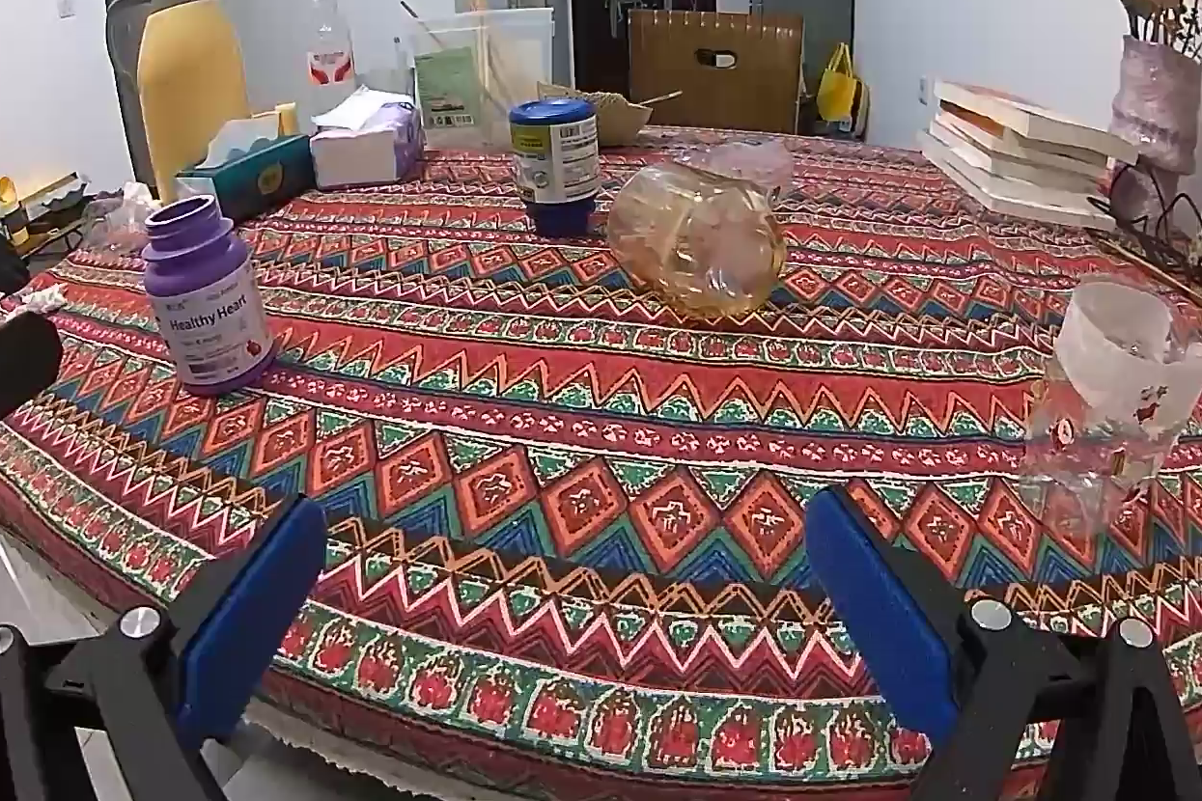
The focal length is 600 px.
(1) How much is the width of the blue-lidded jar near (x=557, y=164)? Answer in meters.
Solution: 0.061 meters
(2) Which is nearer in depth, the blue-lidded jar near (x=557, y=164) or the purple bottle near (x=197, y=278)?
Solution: The purple bottle
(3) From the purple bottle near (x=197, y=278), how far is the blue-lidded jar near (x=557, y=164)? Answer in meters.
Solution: 0.251 meters
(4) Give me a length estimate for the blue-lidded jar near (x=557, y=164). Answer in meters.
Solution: 0.103 meters
